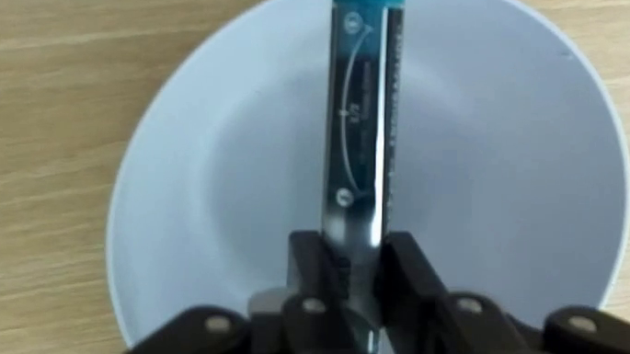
Along the viewing direction, how far away is the teal-capped marker located at <360, 100>? A rough figure will do.
=> 15 cm
how far between the surface at <280, 220> and the surface at <229, 292>
A rough figure will do.
=> 3 cm
What distance is the surface at <420, 273> from the camera at? A rough figure will do.
=> 15 cm
Need depth of the surface at <280, 220> from the camera. A rough figure will do.
=> 26 cm
how about the surface at <460, 92>, is it farther than 32 cm from the camera
=> No
quick check: the surface at <347, 75> or the surface at <182, 280> closer to cam?
=> The surface at <347, 75>
What is the distance between the camera and the surface at <229, 292>? A rough figure will do.
=> 26 cm
How long would a straight line from the teal-capped marker located at <360, 100> to the surface at <182, 280> be? A rough figure will do.
=> 12 cm
